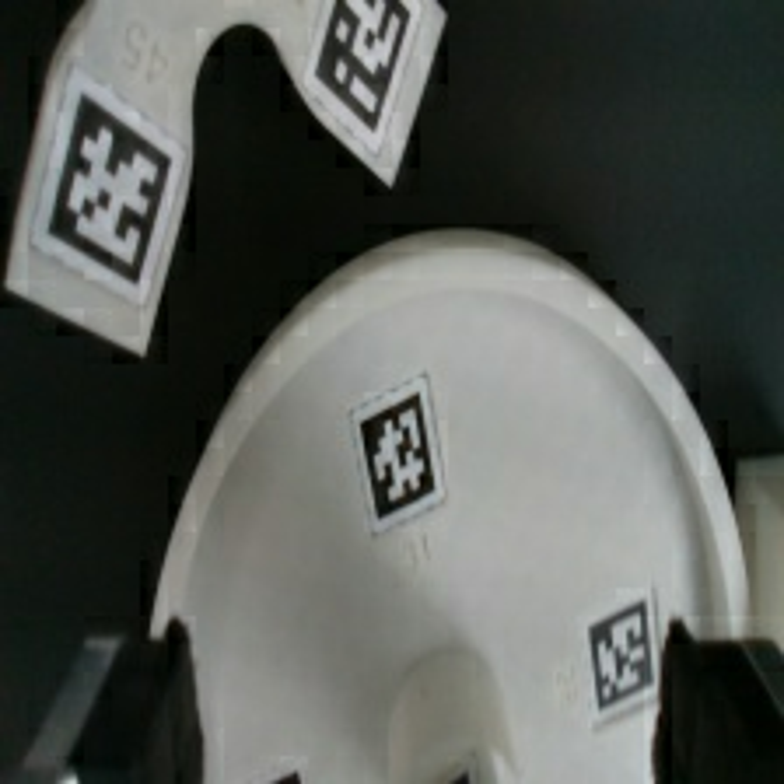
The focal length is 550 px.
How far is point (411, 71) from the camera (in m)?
0.151
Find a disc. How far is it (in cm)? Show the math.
Position in the image: (421, 386)
Opposite edges: (183, 507), (729, 507)
Size in the image = 729 - 183 = 546 px
Real size ~ 16.5 cm
Depth = focal length * real size / size in the image = 550 * 16.5 / 546 = 16.6 cm
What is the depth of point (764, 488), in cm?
17.8
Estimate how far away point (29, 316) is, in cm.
16.6
